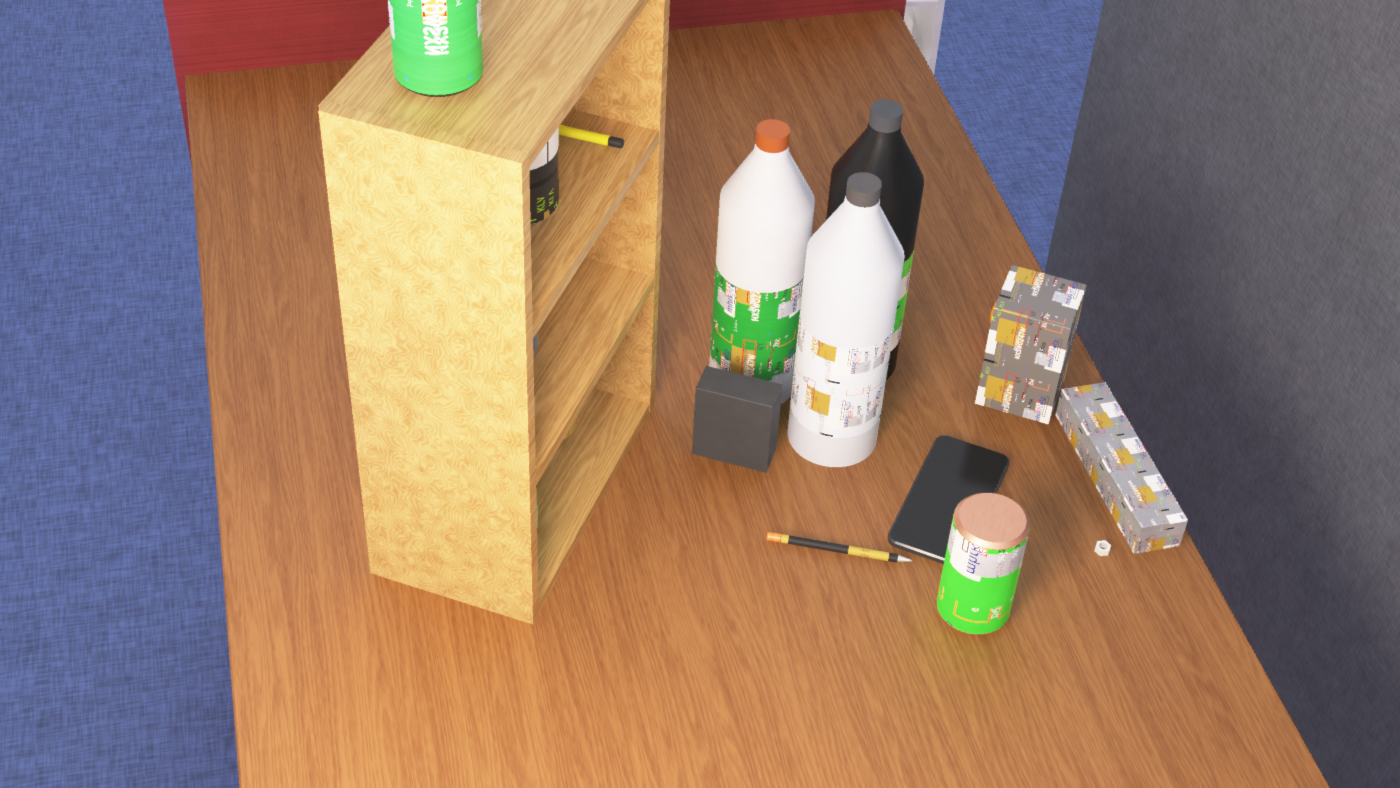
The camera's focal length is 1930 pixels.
- the box at column 1121, row 468 distance from point column 1100, row 270 (metres): 0.9
- the phone at column 941, row 494 range from camera (metres): 1.8
- the box at column 1121, row 468 distance from lens (metres): 1.8
- farther item, point column 1097, row 299 vs point column 563, row 182: point column 1097, row 299
- point column 490, row 211 range from camera (metres): 1.4
- straight-line distance the bottle at column 761, row 261 to the phone at column 941, row 494 (metres): 0.3
- camera-to-bottle at column 761, row 261 distance (metres): 1.8
- Euclidean distance point column 1097, row 299 to point column 772, row 122 (metres): 1.1
